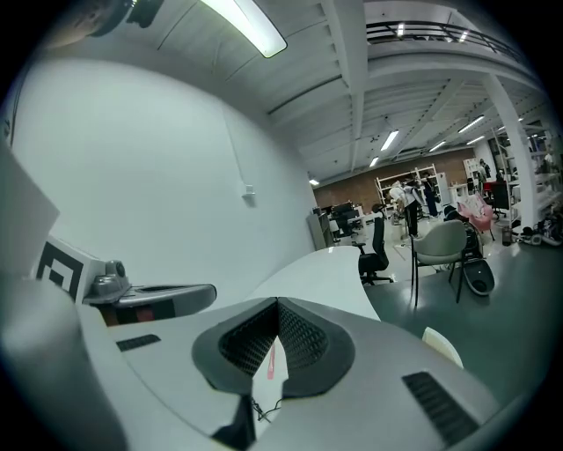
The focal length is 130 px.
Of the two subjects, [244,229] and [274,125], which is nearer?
[244,229]

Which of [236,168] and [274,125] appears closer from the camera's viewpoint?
[236,168]

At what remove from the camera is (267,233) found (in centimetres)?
93.2

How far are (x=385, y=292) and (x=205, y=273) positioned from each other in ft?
5.823

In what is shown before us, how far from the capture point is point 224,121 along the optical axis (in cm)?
75.7

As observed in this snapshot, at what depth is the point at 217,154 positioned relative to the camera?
26.44 inches

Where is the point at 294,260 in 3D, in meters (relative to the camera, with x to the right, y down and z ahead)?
(0.146, 0.250, 1.182)

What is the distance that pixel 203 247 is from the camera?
52.2cm

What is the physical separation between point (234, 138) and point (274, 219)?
0.683 meters

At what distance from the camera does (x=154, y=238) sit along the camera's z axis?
363 mm

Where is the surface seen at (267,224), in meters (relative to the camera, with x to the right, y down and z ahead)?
(-0.074, -0.060, 0.956)

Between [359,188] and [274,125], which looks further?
[359,188]

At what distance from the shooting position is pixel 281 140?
166.7cm

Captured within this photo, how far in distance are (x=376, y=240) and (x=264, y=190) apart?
1.707 metres

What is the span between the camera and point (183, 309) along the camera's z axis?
0.107 m

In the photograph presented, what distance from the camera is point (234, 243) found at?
2.197ft

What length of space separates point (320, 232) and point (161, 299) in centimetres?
170.1

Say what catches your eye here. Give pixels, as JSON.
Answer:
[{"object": "wire", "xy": [259, 410]}]
